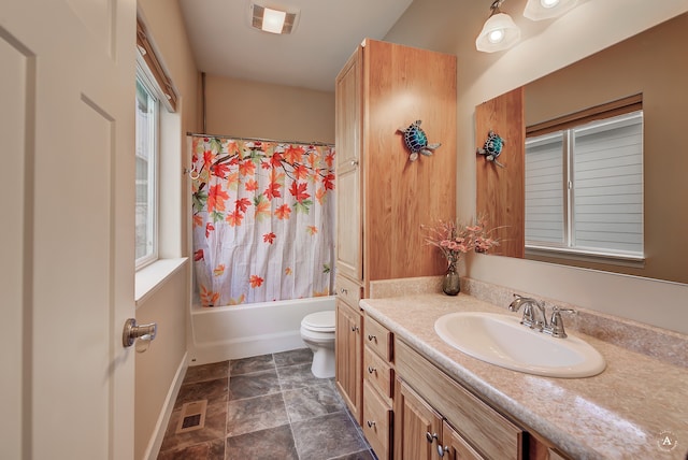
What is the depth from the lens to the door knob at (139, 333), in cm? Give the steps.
Edges: (122, 332), (157, 332)
Physical span across the line of sight ≈ 8.8 cm
Span in the image = 157 − 122 = 35 px
Focal length ≈ 300 px
Depth = focal length × physical span / span in the image = 300 × 8.8 / 35 = 75.4 cm
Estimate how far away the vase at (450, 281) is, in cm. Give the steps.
Edges: (451, 264), (451, 295)
Physical span across the line of sight ≈ 16.6 cm
Span in the image = 295 − 264 = 31 px
Depth = focal length × physical span / span in the image = 300 × 16.6 / 31 = 160.6 cm
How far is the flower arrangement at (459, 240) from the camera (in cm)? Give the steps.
Edges: (423, 239), (499, 239)
Physical span across the line of sight ≈ 39.8 cm
Span in the image = 499 − 423 = 76 px
Depth = focal length × physical span / span in the image = 300 × 39.8 / 76 = 157.1 cm
